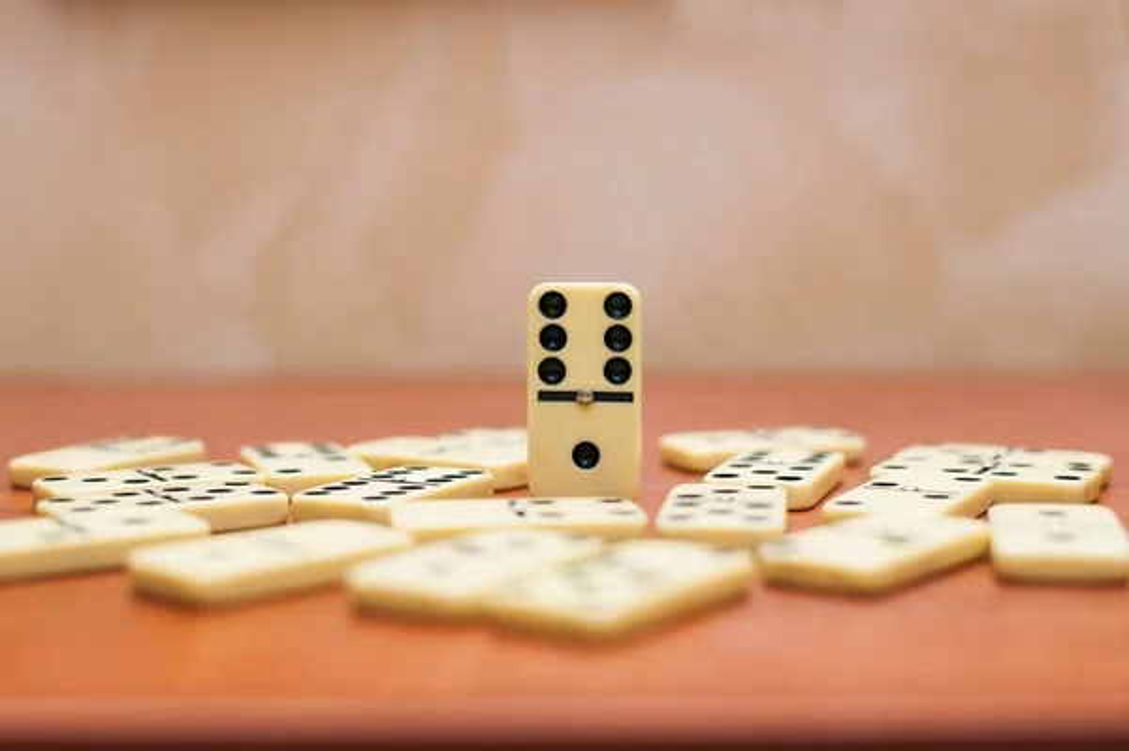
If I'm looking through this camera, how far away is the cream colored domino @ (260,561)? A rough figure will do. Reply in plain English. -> Looking through the camera, the cream colored domino @ (260,561) is about 33 centimetres away.
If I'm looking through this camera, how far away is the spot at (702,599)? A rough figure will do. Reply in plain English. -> Looking through the camera, the spot at (702,599) is about 32 centimetres away.
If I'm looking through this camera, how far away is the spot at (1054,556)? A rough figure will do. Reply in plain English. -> Looking through the camera, the spot at (1054,556) is about 33 centimetres away.
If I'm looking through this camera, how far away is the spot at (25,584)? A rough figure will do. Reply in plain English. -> Looking through the camera, the spot at (25,584) is about 34 centimetres away.
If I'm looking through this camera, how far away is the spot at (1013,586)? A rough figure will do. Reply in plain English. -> Looking through the camera, the spot at (1013,586) is about 33 centimetres away.
